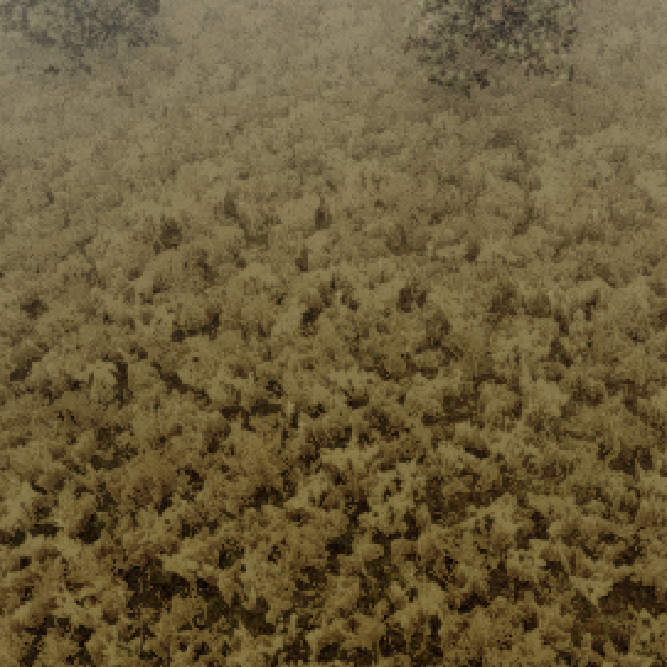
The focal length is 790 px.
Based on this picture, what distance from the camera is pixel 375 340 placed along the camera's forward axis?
406 inches

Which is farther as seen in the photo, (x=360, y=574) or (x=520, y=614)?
(x=360, y=574)

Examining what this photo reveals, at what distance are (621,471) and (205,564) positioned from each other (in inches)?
175

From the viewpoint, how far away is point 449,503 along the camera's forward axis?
873 centimetres

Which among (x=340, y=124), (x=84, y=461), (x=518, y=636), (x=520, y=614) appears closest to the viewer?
(x=518, y=636)

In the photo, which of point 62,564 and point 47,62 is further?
point 47,62

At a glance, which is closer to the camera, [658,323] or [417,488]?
[417,488]

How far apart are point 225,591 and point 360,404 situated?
2.74 metres

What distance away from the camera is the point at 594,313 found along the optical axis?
981cm

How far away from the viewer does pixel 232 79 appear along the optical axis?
16.2m

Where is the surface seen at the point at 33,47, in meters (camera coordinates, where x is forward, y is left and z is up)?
(19.00, 7.33, 7.05)

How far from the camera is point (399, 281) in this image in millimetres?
10537

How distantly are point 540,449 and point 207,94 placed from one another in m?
9.59

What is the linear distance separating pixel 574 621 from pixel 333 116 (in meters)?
9.50

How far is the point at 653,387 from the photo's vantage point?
9.16 m

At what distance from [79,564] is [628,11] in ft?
47.3

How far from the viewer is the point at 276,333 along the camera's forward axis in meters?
10.4

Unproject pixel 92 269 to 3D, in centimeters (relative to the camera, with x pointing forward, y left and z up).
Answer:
(1255, 379, 106)

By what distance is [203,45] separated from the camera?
16839 millimetres

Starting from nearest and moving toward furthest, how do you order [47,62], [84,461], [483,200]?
[84,461] < [483,200] < [47,62]

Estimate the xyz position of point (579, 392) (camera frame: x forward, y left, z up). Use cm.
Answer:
(946, -297, -68)

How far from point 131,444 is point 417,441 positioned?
3490 millimetres

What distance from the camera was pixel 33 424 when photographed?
10118 millimetres
